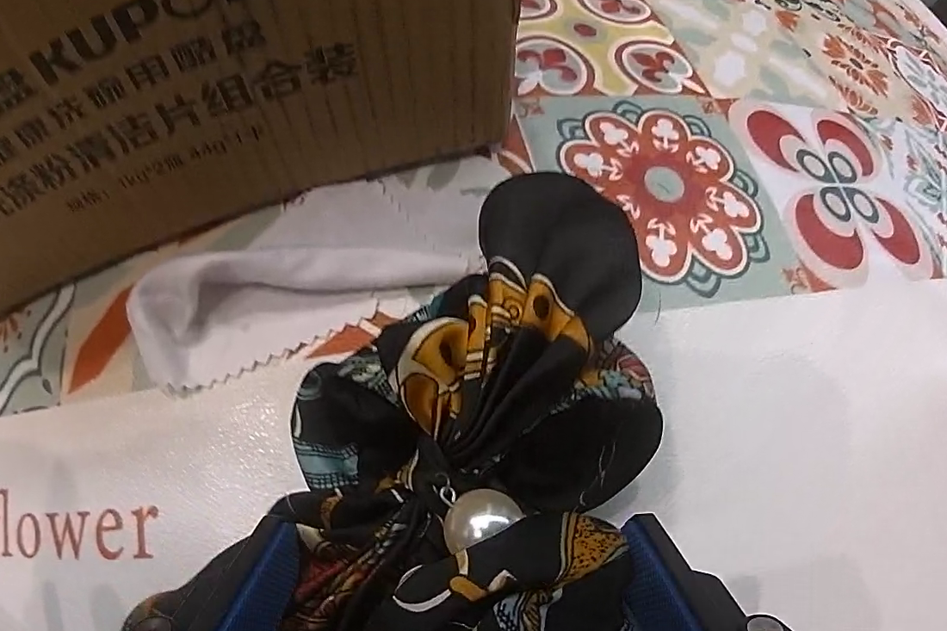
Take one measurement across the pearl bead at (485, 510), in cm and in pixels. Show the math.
Physical size ≈ 1.5 cm
Edges: (443, 532), (511, 498)
Size in pixels = √((511 − 443)² + (532 − 498)²) = 76 px
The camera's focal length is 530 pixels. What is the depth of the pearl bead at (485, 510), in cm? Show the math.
Distance from the camera = focal length × physical size / size in pixels = 530 × 1.5 / 76 = 10.5 cm
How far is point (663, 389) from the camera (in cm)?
15.0
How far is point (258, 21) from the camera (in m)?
0.102
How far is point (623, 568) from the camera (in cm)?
9.8
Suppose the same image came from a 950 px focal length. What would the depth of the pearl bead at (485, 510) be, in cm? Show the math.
Distance from the camera = focal length × physical size / size in pixels = 950 × 1.5 / 76 = 18.8 cm
